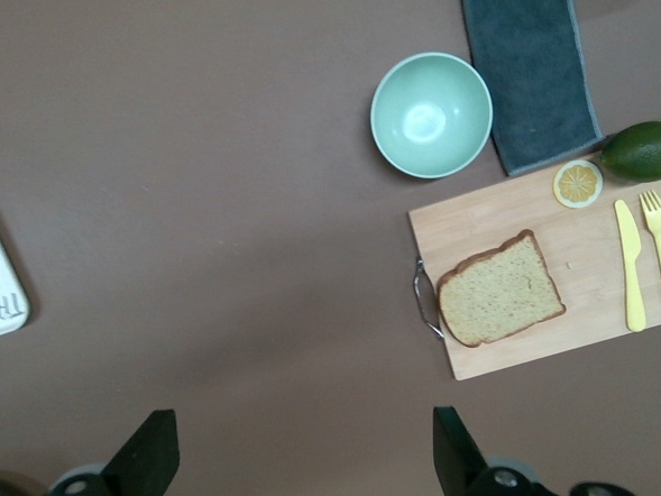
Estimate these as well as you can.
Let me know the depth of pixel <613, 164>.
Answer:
about 48.2 cm
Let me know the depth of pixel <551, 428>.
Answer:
about 58.7 cm
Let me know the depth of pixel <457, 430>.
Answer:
about 12.6 cm
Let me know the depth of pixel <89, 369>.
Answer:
about 59.7 cm
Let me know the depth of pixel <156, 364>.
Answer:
about 59.2 cm
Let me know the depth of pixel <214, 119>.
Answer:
about 53.7 cm
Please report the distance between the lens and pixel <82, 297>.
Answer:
about 58.0 cm
